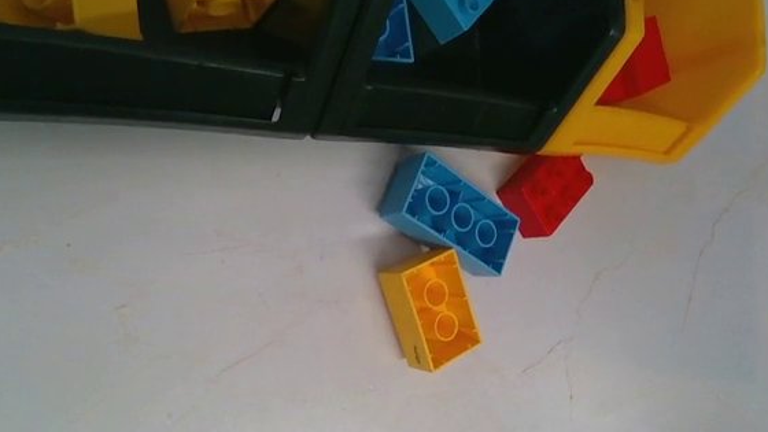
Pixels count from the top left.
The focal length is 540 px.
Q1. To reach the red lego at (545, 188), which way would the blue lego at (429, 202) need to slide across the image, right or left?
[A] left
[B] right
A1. B

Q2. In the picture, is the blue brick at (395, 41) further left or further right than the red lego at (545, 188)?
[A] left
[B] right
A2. A

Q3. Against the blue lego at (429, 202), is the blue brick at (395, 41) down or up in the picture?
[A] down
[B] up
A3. B

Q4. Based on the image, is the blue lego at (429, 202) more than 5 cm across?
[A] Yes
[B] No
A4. B

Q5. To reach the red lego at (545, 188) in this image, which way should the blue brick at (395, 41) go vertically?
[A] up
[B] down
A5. B

